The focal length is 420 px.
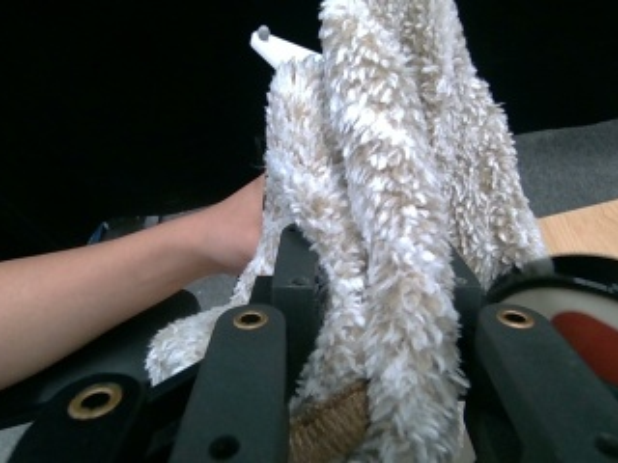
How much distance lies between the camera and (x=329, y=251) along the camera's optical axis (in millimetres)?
85

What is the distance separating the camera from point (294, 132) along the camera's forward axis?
3.65 inches

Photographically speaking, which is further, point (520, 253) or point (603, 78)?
point (603, 78)

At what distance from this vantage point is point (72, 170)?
1.23 m

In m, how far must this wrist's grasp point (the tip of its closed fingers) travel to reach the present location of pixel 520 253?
0.04

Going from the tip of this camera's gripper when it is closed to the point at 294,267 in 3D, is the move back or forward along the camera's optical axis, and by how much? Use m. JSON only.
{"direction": "back", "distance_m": 0.028}

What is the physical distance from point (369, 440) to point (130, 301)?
289 mm

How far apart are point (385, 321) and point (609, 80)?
126.8 centimetres

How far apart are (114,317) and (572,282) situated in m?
0.32

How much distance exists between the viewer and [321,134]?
0.09 metres

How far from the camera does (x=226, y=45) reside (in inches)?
37.27

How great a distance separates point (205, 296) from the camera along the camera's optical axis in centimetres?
124.8

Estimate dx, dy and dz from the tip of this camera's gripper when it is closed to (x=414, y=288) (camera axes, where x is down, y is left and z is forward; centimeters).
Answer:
(0.3, -0.5, -4.1)

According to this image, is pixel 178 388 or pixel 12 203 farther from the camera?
pixel 12 203

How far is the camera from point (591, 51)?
0.96 m

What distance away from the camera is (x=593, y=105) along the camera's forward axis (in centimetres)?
107.7

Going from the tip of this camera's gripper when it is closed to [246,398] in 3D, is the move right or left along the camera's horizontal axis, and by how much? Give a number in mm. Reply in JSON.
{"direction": "left", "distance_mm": 21}

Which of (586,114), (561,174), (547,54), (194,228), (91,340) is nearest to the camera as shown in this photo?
(194,228)

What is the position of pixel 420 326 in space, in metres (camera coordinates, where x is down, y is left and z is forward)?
(0.016, -0.019, 0.070)

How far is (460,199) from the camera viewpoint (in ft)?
0.30

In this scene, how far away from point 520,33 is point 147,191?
1102 millimetres

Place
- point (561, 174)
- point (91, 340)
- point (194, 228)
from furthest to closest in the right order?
point (561, 174)
point (91, 340)
point (194, 228)

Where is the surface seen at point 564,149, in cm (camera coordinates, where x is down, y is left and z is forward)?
(-26.1, -81.3, 129.9)

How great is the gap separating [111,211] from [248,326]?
4.800 feet

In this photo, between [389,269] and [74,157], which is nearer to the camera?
[389,269]

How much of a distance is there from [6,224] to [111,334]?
40.93 inches

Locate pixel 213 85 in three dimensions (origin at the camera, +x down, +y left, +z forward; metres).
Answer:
(-0.354, 0.231, 1.025)
